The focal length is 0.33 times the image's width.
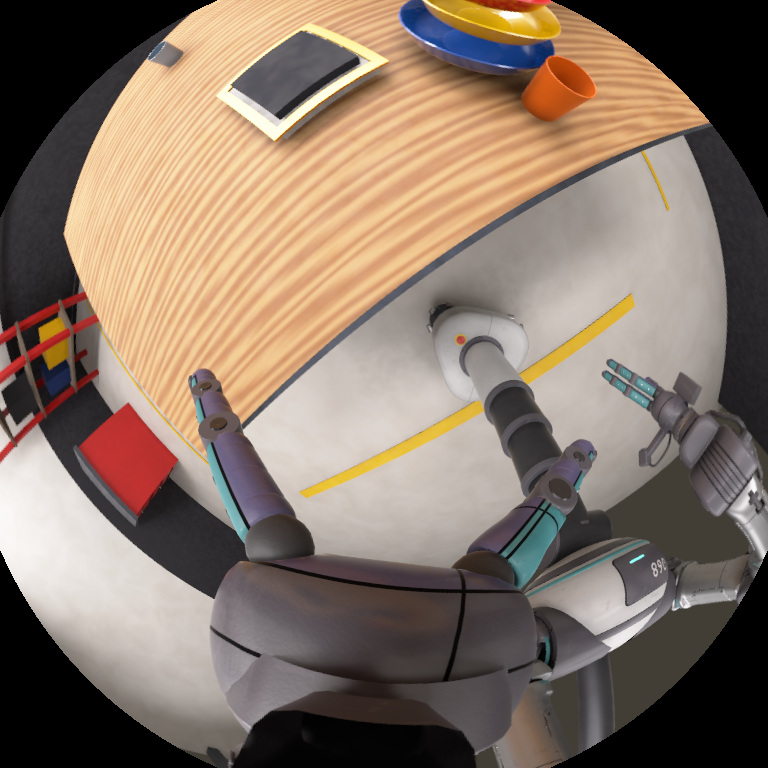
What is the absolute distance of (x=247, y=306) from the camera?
324mm

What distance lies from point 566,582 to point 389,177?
1.731 ft

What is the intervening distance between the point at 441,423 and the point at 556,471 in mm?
1406

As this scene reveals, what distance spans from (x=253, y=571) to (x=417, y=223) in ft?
1.057

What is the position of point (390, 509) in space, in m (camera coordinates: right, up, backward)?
(0.054, -1.039, -1.911)

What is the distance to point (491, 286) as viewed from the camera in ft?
3.402

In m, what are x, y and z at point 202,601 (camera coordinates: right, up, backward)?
(-2.234, -2.677, -1.673)

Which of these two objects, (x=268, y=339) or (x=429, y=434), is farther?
(x=429, y=434)

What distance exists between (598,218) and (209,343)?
1650 mm

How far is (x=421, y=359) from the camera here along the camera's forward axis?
1.253m

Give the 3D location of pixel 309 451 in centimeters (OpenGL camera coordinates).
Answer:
(-51.8, -46.9, -165.8)

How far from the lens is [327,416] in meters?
1.488

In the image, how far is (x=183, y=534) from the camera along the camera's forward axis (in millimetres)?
2075

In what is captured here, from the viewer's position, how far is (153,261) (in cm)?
28.7

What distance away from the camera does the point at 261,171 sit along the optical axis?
22.5cm

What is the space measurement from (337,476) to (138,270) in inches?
67.64

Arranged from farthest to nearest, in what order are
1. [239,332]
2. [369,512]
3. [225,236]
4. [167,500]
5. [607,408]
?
[167,500] → [369,512] → [607,408] → [239,332] → [225,236]

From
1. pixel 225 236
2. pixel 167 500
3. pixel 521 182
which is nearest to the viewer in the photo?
pixel 521 182

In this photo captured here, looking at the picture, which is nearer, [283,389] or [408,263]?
[408,263]

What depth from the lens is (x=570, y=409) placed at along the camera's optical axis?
4.270 ft

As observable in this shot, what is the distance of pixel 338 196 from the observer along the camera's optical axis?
0.245 m

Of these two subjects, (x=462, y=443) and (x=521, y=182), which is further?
(x=462, y=443)

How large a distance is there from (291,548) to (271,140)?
41.5 centimetres
